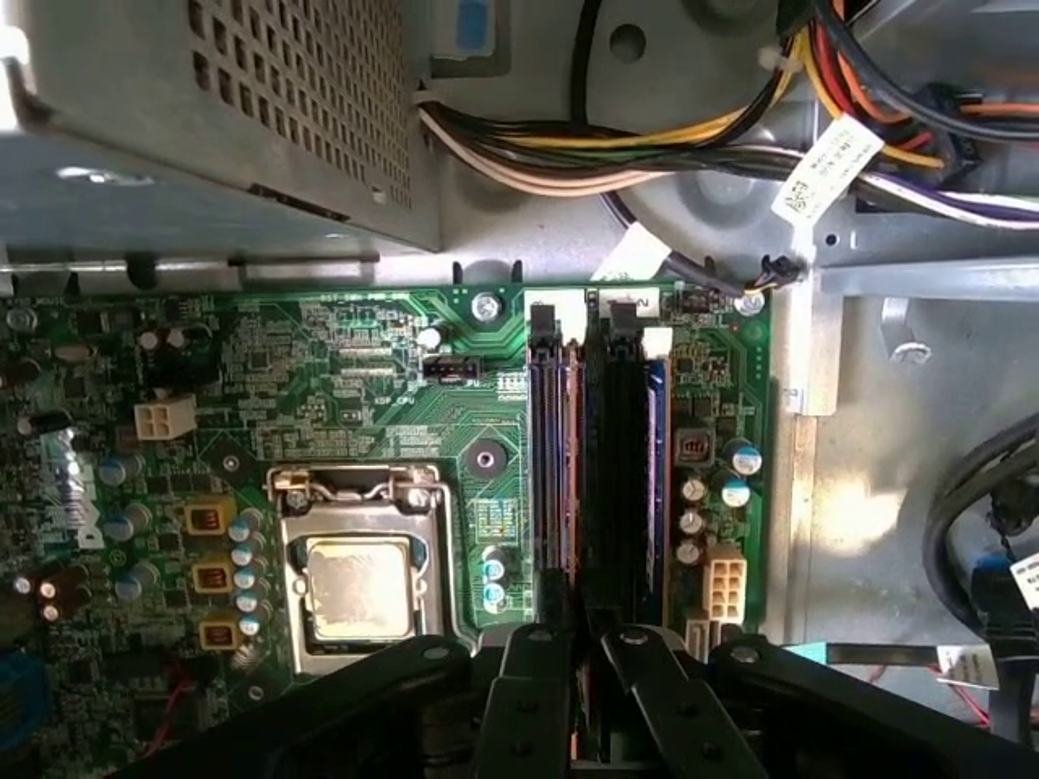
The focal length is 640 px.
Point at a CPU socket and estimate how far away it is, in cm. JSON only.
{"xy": [366, 528], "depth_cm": 18.5}
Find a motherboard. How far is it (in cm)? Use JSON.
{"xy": [262, 487], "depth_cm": 18.8}
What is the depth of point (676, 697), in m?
0.093
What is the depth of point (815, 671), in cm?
9.8
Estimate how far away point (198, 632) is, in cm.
19.5
